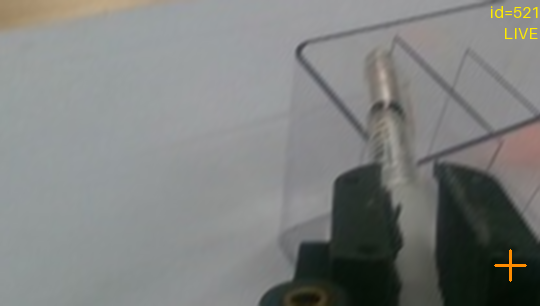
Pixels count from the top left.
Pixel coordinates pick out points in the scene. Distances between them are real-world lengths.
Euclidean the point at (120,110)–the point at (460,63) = 0.18 meters.
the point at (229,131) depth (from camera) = 0.31 meters.
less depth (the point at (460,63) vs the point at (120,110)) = The point at (460,63).
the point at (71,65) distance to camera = 0.34 meters.
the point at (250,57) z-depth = 0.35 meters.
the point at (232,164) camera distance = 0.29 meters.
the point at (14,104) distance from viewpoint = 0.31 meters.
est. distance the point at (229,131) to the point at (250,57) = 0.07 meters.
